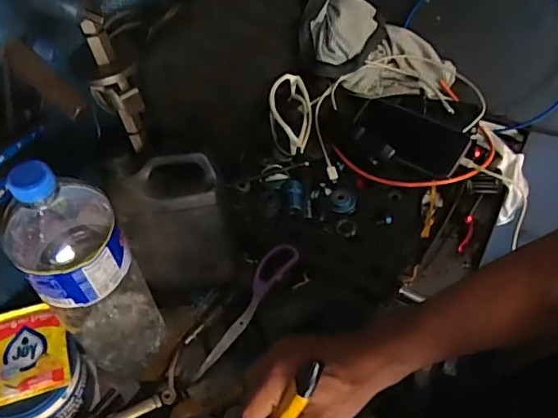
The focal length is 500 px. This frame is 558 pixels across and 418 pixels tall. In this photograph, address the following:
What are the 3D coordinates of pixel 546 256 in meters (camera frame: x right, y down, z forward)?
(0.225, 0.040, 0.422)

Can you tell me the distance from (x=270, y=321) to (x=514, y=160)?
426 millimetres

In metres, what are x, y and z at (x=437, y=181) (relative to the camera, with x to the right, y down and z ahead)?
(0.198, -0.034, 0.628)

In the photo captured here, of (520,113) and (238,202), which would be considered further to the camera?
(520,113)

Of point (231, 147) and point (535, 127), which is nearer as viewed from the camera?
point (231, 147)

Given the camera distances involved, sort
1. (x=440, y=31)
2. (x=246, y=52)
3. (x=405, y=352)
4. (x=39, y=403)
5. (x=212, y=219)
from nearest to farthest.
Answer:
(x=405, y=352) < (x=39, y=403) < (x=212, y=219) < (x=246, y=52) < (x=440, y=31)

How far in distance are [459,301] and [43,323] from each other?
1.347 feet

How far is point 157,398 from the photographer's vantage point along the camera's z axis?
1.781 feet

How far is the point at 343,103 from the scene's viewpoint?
75.5cm

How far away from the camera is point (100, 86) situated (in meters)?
0.463

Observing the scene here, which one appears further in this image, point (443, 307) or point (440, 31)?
point (440, 31)

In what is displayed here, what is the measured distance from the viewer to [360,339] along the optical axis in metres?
0.433

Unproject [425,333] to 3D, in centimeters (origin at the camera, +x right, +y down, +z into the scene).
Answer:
(12.1, 10.3, 41.4)

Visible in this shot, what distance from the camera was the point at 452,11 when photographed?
70.7cm

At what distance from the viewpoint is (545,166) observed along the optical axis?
0.782 meters

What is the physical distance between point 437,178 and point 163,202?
0.344m

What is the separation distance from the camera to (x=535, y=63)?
720 mm

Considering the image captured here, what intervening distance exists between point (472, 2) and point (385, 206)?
1.032 feet

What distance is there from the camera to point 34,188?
0.359m

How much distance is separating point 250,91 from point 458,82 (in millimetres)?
309

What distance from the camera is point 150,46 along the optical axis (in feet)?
1.586

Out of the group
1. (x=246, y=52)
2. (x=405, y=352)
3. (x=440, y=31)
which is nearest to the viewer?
(x=405, y=352)

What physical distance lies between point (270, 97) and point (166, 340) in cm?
35.1
